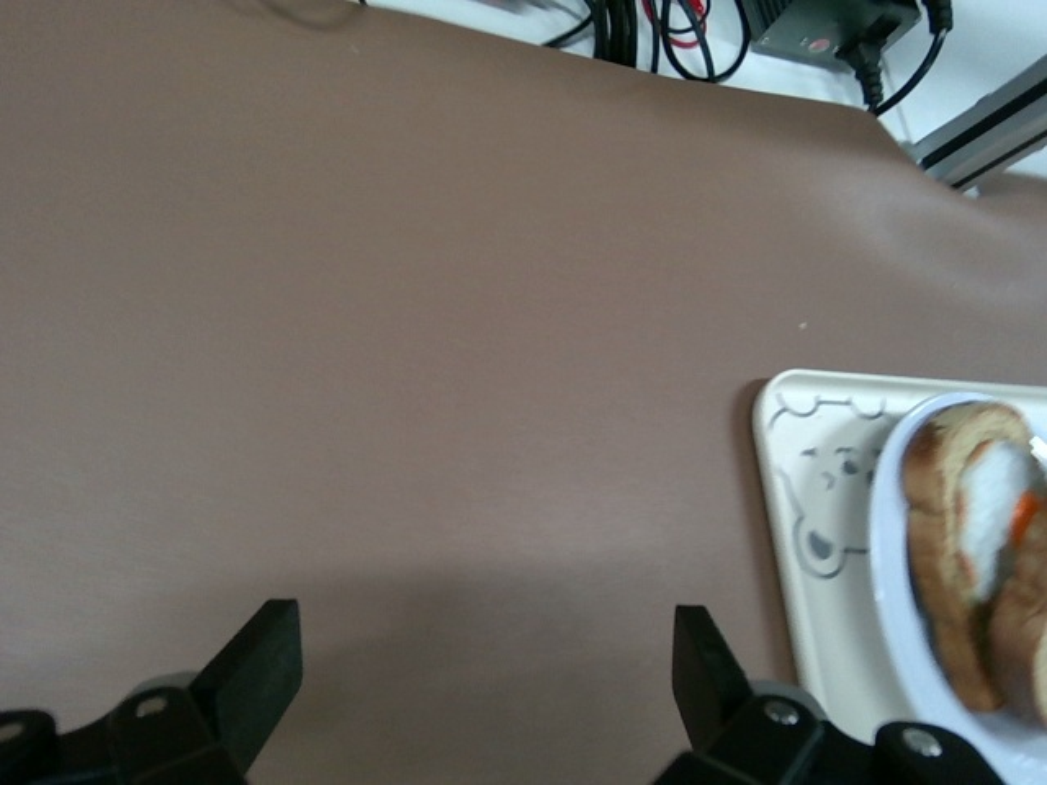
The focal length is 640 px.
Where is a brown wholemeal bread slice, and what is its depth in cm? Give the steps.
Location: (951, 442)
Edge pixels: (942, 667), (974, 402)
Span in the image = √((974 - 942)² + (667 - 402)²) = 267 px
Actual span ≈ 14.0 cm
Distance = focal length · actual span / span in the image = 640 · 14.0 / 267 = 33.6 cm
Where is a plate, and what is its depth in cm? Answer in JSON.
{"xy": [1011, 744], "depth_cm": 33.4}
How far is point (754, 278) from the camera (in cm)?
38.5
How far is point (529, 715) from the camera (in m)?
0.255
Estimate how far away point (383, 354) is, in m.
0.278
